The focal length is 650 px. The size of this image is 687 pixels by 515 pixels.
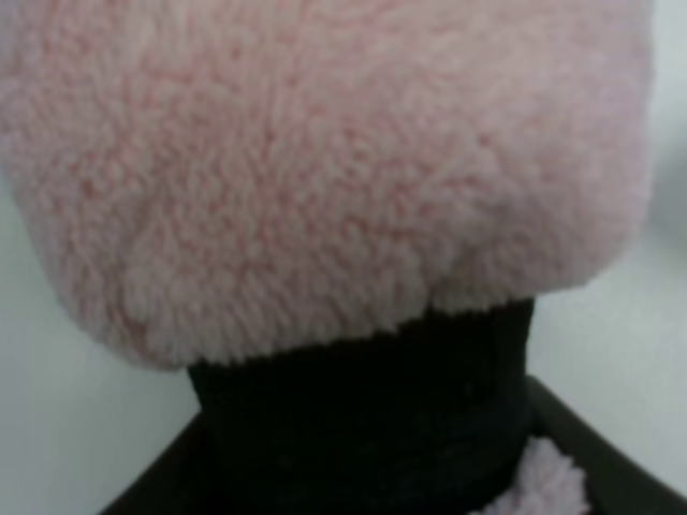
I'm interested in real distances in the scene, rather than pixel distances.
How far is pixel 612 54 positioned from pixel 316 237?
0.039 m

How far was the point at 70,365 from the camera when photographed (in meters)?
0.134

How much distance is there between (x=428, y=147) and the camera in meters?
0.062

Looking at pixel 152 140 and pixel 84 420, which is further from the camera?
pixel 84 420

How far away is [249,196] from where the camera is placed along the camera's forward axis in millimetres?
65

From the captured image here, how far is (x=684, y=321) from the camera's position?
12.4 cm

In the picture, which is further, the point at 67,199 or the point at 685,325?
the point at 685,325

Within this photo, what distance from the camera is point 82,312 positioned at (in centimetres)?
7.6

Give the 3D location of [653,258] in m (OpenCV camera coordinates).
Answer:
(0.059, 0.001, 0.124)

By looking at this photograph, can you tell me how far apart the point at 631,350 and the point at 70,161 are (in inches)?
4.08

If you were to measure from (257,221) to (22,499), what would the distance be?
0.104 meters

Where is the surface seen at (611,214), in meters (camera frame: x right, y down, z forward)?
(0.030, -0.004, 0.073)

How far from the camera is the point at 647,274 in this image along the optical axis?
0.408 ft

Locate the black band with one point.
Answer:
[366, 413]

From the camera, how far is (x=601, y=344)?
4.93 inches

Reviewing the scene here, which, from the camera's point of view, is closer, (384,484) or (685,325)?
(384,484)

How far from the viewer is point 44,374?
134mm
